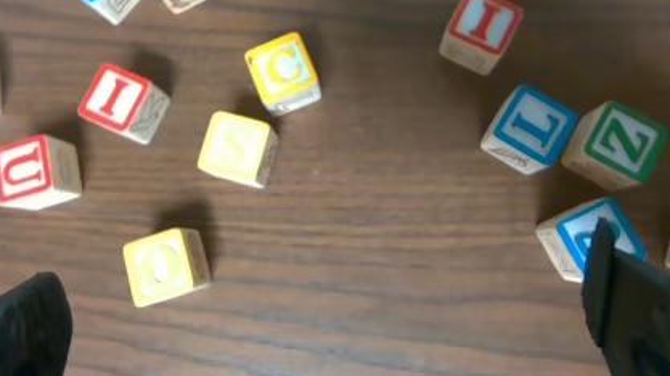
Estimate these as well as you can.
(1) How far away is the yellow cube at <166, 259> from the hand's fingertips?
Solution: 0.170 metres
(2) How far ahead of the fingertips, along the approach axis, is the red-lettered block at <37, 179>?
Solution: 0.153 metres
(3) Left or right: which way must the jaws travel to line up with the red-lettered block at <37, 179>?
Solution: Left
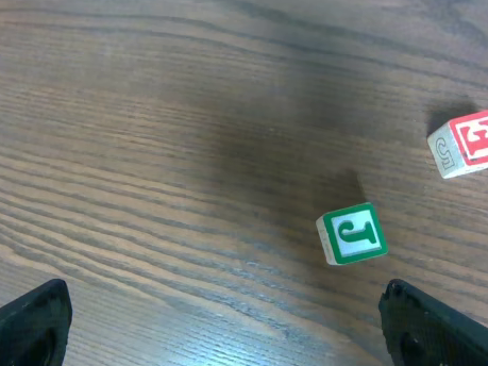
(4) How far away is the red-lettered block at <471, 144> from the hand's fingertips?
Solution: 0.186 metres
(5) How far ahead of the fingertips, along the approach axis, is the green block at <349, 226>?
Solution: 0.094 metres
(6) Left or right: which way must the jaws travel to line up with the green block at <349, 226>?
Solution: Right
